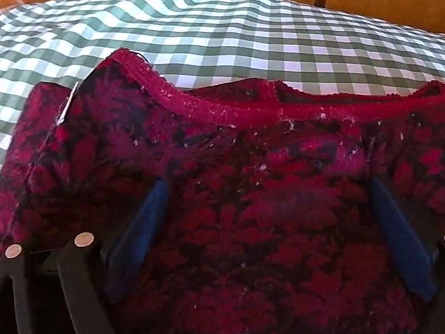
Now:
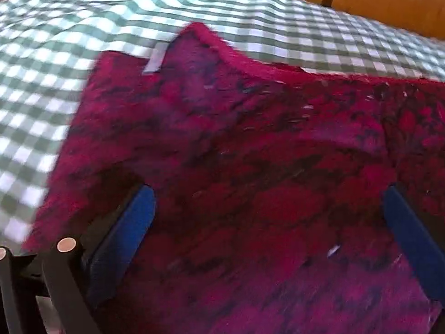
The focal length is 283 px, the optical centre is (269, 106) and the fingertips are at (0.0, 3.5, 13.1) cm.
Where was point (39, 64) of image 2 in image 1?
out of view
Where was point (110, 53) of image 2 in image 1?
[42, 87]
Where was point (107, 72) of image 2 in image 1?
[37, 109]
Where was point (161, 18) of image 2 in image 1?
[123, 34]
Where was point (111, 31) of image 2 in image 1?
[70, 54]
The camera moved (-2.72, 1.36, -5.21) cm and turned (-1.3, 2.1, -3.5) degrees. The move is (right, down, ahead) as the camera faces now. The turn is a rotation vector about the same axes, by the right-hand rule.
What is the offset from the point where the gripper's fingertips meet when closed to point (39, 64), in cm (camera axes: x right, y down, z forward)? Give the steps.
In image 1: out of view, so can't triangulate
Depth by eye ≈ 22.0 cm
Right of the camera ≈ -24.1 cm
Down from the camera ≈ -4.5 cm
Offset = (right, down, depth) − fingertips = (-24.1, -4.5, 22.0) − (0.0, 3.5, 13.1) = (-24.1, -8.0, 8.9) cm
Between the fingers? no
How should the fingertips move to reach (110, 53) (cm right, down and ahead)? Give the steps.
In image 1: (42, 87)
Lens distortion: too large to triangulate
Depth by eye ≈ 17.1 cm
Right of the camera ≈ -11.0 cm
Down from the camera ≈ -3.7 cm
Offset = (right, down, depth) − fingertips = (-11.0, -3.7, 17.1) − (0.0, 3.5, 13.1) = (-11.0, -7.2, 4.0) cm
Between the fingers? no
